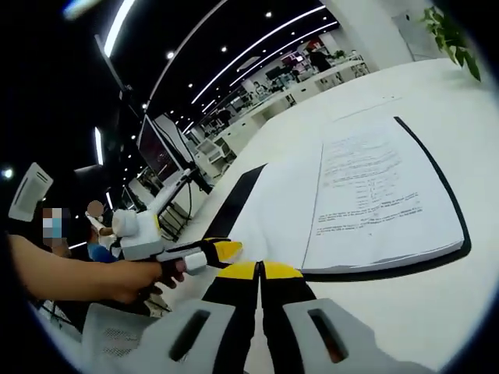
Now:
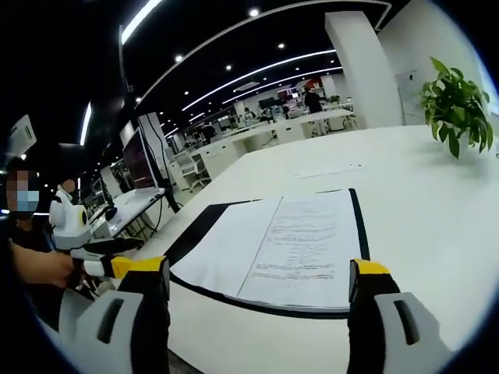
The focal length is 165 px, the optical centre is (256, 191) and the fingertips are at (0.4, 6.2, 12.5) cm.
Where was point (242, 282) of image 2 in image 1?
[305, 245]
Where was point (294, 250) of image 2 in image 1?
[360, 189]
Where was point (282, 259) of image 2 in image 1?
[350, 202]
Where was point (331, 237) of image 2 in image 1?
[399, 164]
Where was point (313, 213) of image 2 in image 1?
[365, 145]
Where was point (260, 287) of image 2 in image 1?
[333, 245]
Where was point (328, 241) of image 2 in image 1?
[397, 169]
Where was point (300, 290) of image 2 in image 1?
[388, 236]
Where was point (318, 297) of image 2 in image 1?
[416, 240]
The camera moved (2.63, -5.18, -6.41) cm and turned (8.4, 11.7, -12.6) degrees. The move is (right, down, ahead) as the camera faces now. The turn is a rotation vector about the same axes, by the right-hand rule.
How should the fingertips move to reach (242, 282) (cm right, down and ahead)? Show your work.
In image 1: (305, 245)
Lens distortion: too large to triangulate
Depth ≈ 24.1 cm
Right of the camera ≈ -2.3 cm
Down from the camera ≈ 15.1 cm
Offset = (right, down, depth) - fingertips = (-2.3, 15.1, 24.1) - (0.4, 6.2, 12.5) = (-2.7, 8.9, 11.6) cm
Between the fingers? no
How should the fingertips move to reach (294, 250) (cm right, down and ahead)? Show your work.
In image 1: (360, 189)
Lens distortion: too large to triangulate
Depth ≈ 26.7 cm
Right of the camera ≈ 6.6 cm
Down from the camera ≈ 10.3 cm
Offset = (right, down, depth) - fingertips = (6.6, 10.3, 26.7) - (0.4, 6.2, 12.5) = (6.2, 4.1, 14.2) cm
Between the fingers? no
